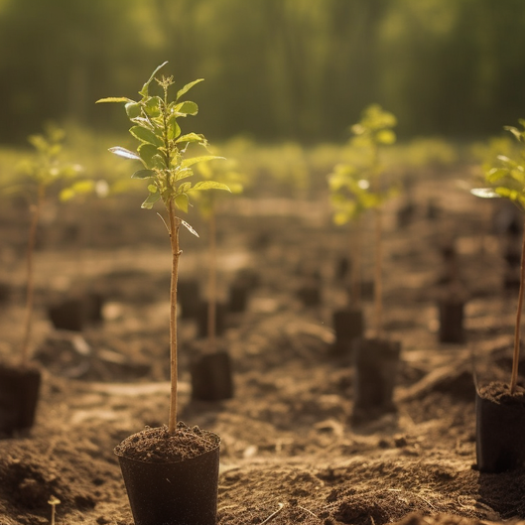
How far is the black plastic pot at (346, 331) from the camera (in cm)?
603.9
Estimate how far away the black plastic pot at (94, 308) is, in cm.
766.0
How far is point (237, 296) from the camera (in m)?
7.75
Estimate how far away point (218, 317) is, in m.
6.97
